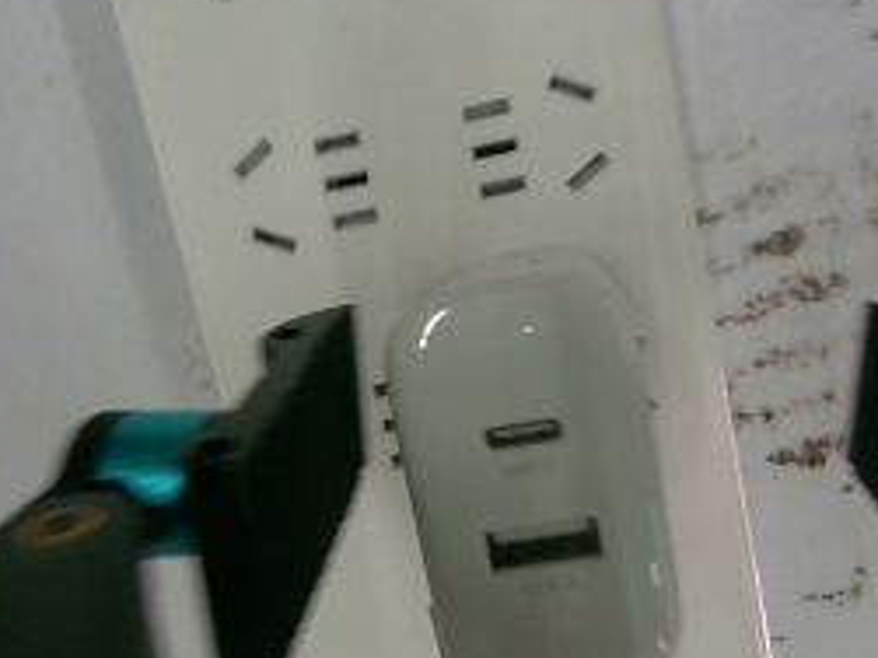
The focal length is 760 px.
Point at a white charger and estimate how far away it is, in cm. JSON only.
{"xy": [536, 470], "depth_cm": 10.8}
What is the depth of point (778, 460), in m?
0.161
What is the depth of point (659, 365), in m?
0.129
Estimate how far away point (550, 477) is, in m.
0.108
